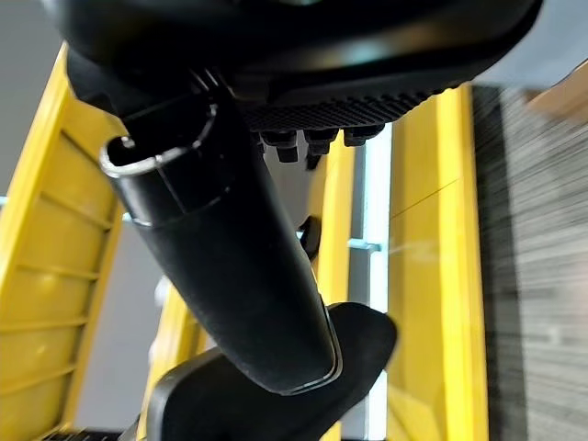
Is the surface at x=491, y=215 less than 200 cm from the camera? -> yes
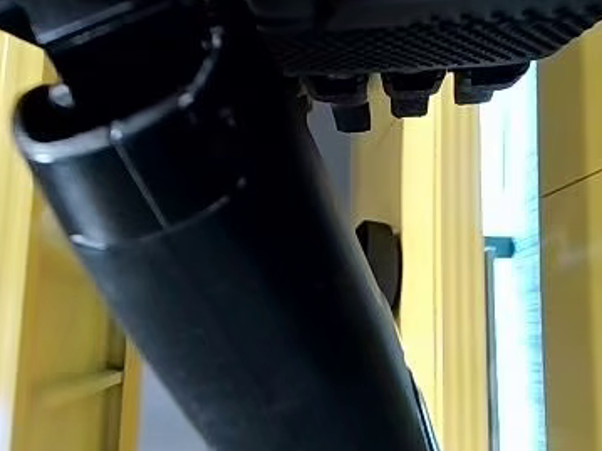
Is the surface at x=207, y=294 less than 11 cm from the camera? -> yes
